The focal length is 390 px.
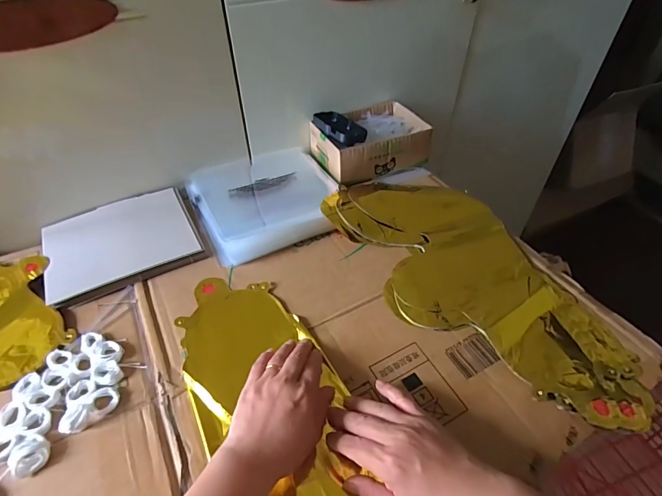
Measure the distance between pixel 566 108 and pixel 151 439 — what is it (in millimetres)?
1653

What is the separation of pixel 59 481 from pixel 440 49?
0.836m

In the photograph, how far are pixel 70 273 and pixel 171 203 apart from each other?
0.563 ft

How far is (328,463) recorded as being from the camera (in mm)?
377

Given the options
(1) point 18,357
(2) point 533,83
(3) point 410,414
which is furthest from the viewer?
(2) point 533,83

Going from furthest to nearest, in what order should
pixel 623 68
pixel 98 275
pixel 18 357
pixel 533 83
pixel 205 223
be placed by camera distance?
1. pixel 533 83
2. pixel 623 68
3. pixel 205 223
4. pixel 98 275
5. pixel 18 357

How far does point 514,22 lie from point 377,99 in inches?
41.01

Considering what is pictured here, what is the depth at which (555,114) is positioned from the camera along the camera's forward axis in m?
1.487

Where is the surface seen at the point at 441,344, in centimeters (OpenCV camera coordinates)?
(12.9, 11.3, 45.7)

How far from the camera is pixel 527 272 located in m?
0.528

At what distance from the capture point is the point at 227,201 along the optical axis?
617 millimetres

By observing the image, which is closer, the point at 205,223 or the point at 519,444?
the point at 519,444

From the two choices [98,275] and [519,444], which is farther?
[98,275]

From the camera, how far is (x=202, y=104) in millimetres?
718

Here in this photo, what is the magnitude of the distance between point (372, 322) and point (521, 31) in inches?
56.99

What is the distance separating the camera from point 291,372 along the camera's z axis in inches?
14.89

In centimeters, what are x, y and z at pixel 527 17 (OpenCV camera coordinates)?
(70.2, -82.3, 138.9)

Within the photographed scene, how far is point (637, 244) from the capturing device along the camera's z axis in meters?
1.775

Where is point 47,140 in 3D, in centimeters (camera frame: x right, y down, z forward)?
(-45.1, -17.1, 62.1)

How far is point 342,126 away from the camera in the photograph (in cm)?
70.4

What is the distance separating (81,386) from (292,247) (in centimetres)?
30.4

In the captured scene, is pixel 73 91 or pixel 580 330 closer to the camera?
pixel 580 330

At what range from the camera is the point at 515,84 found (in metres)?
1.521
